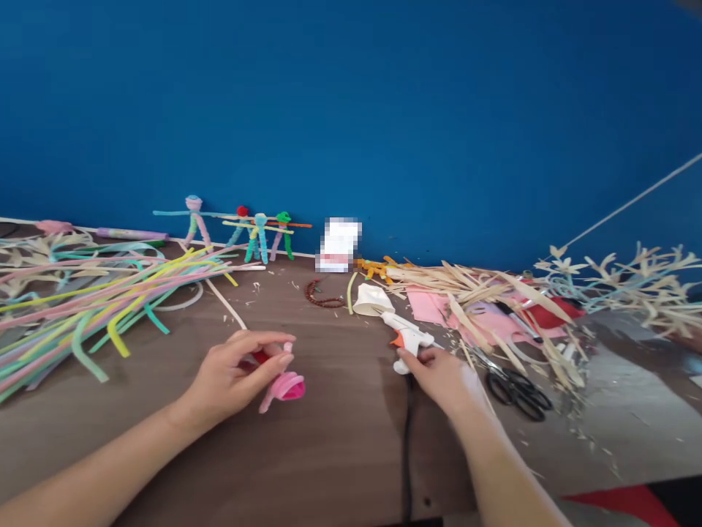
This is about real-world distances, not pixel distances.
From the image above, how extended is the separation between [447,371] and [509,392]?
159mm

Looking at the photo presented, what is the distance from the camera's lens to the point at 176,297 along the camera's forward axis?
1.190 feet

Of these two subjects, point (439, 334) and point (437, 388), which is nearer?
point (437, 388)

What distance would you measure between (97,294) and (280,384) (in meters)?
0.308

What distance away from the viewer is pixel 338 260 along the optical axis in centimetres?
52.7

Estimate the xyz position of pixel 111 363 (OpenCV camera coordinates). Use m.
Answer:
(-0.289, 0.160, 0.271)

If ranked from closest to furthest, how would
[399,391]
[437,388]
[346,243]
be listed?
[437,388] → [399,391] → [346,243]

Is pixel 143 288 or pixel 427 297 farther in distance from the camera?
pixel 427 297

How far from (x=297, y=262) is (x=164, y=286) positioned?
24.9 centimetres

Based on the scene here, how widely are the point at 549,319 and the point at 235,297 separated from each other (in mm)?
681

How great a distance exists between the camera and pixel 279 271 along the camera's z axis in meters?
0.482

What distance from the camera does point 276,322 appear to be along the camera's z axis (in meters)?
0.381

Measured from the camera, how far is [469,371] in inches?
12.93

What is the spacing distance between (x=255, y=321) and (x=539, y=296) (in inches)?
23.84

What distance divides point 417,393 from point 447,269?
381 mm

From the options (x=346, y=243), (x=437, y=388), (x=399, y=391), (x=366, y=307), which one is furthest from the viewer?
(x=346, y=243)

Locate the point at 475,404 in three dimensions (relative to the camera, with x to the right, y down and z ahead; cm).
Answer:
(14.7, 22.3, 29.5)

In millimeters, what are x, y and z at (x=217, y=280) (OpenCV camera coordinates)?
(-243, 42, 418)

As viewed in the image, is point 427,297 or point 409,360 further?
point 427,297

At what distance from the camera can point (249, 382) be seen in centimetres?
20.8

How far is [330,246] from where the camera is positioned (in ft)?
1.704

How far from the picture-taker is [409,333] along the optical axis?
413mm

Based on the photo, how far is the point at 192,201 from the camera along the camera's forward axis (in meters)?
0.392
